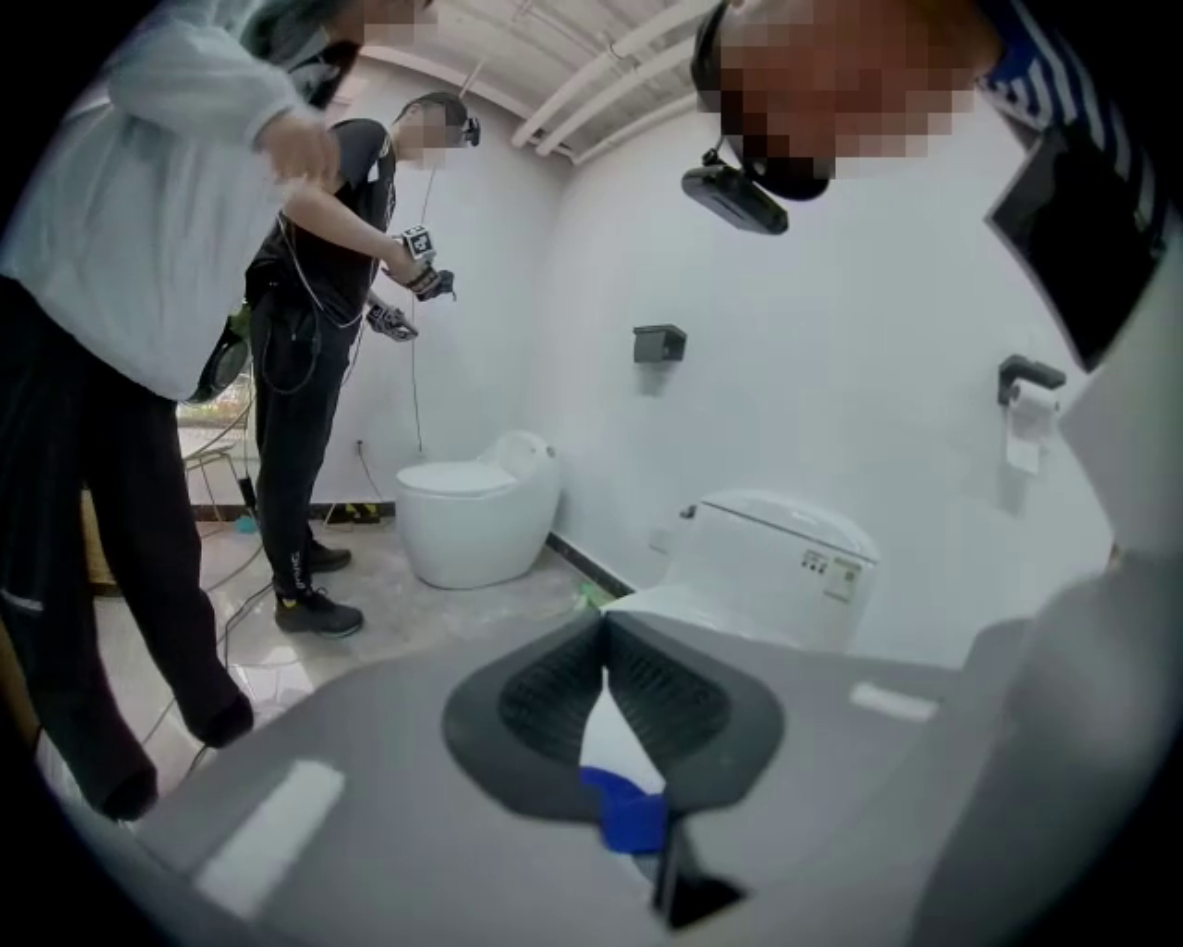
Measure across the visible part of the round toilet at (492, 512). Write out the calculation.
Physical span ≈ 63.4 cm
Opposite edges: (404, 543), (559, 489)
Span in the image = √((559 − 404)² + (543 − 489)²) = 164 px
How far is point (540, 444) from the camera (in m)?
1.113
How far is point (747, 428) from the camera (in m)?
0.798
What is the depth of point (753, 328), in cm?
75.9
